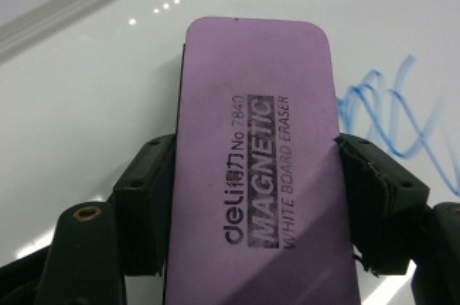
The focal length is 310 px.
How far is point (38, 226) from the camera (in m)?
0.111
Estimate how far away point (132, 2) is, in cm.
14.7
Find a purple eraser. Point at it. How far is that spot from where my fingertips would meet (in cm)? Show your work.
Where the fingertips would meet: at (252, 167), depth ≈ 11.4 cm
Purple eraser: at (261, 261), depth ≈ 7.6 cm
Ahead = object depth - fingertip depth = 7.6 - 11.4 = -3.8 cm
Right of the fingertips ≈ -0.1 cm
Down from the fingertips ≈ 2.1 cm
Distance = √(ahead² + right² + down²) = √((-3.8)² + (-0.1)² + 2.1²) = 4.3 cm
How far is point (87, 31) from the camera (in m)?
0.141
